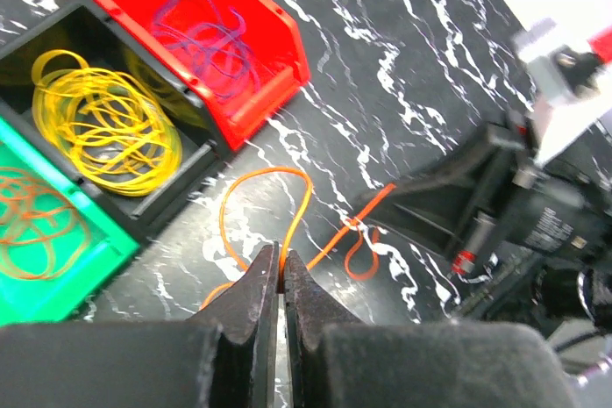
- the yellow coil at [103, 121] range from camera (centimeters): 36.0
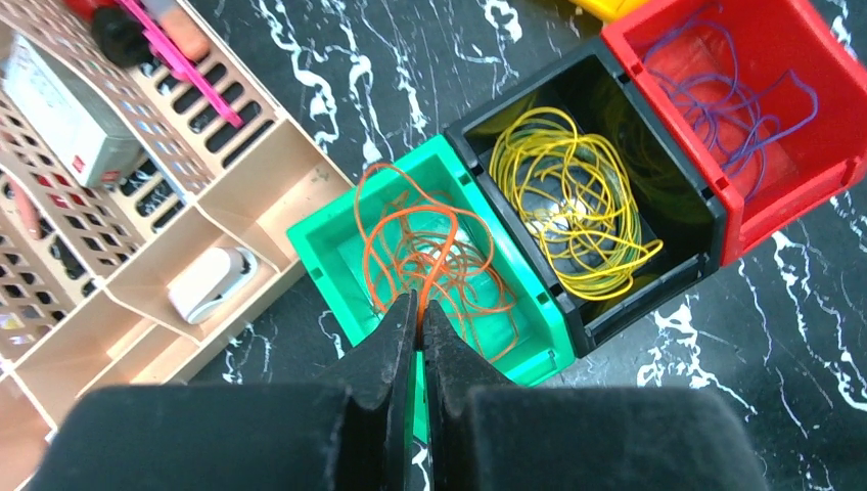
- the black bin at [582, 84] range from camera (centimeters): 31.0
